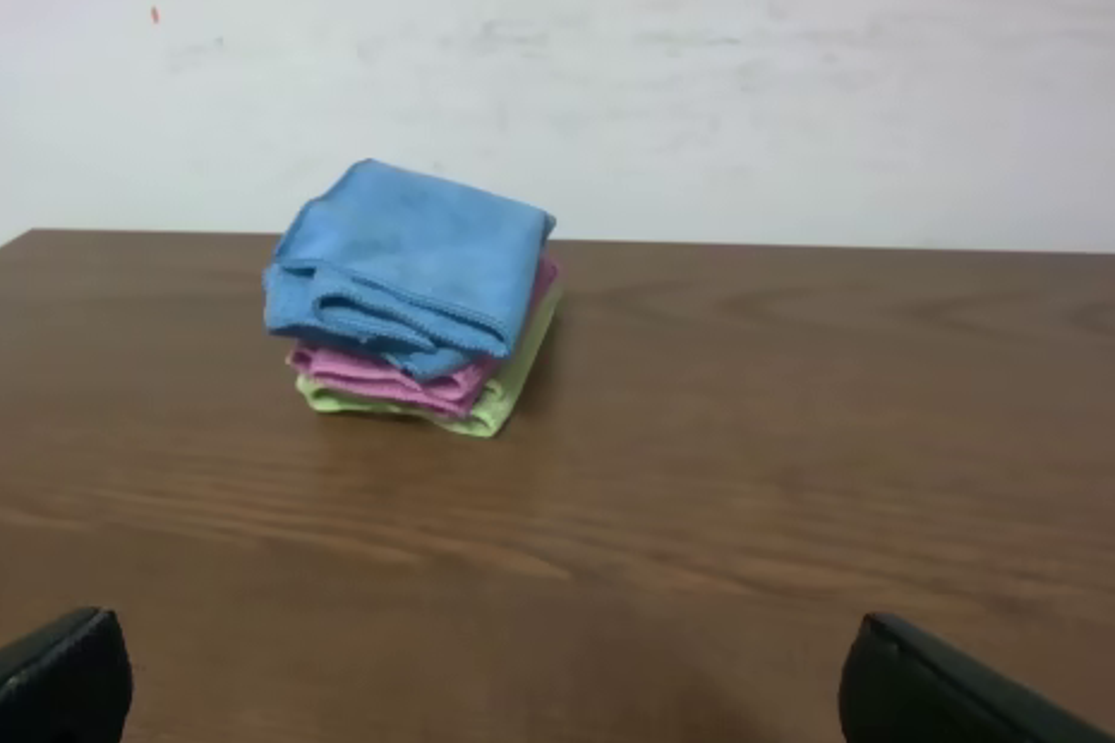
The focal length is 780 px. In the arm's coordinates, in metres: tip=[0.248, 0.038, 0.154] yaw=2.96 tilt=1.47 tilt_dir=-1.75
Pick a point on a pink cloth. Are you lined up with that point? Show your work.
Pink cloth: pixel (363, 375)
Spot straight below the gripper: below the image
Error right in the image: about -0.064 m
Error up in the image: about 0.270 m
Image right, in the arm's axes = (cos(yaw), sin(yaw)) = (cos(2.96), sin(2.96)) = (-0.984, 0.181)
Image up, in the arm's axes = (-sin(yaw), cos(yaw)) = (-0.181, -0.984)
Move = error right * image right + error up * image up = -0.064 * (-0.984, 0.181) + 0.270 * (-0.181, -0.984) = (0.014, -0.277) m
Target = tip + move = (0.248, 0.038) + (0.014, -0.277) = (0.262, -0.239) m
Distance to move = sqrt(0.014^2 + (-0.277)^2) = 0.277 m
Lined up (within 0.02 m)? 0.277 >= 0.02, so no
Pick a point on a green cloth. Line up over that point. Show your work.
Green cloth: pixel (485, 420)
Spot straight below the gripper: below the image
Error right in the image: about -0.003 m
Error up in the image: about 0.267 m
Image right, in the arm's axes = (cos(yaw), sin(yaw)) = (cos(2.96), sin(2.96)) = (-0.984, 0.181)
Image up, in the arm's axes = (-sin(yaw), cos(yaw)) = (-0.181, -0.984)
Move = error right * image right + error up * image up = -0.003 * (-0.984, 0.181) + 0.267 * (-0.181, -0.984) = (-0.045, -0.263) m
Target = tip + move = (0.248, 0.038) + (-0.045, -0.263) = (0.203, -0.225) m
Distance to move = sqrt((-0.045)^2 + (-0.263)^2) = 0.267 m
Lined up before moving (within 0.02 m)? 0.267 >= 0.02, so no
